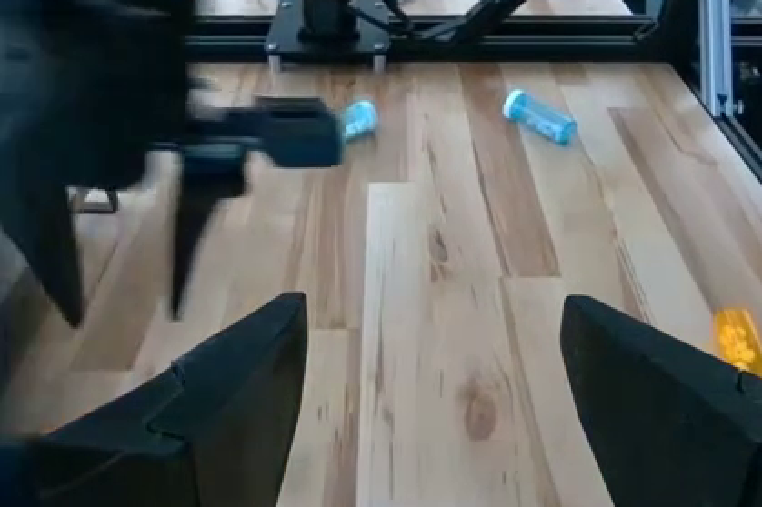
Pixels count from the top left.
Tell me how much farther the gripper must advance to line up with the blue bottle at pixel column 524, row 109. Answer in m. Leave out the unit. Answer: 0.425
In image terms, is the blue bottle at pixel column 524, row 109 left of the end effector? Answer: no
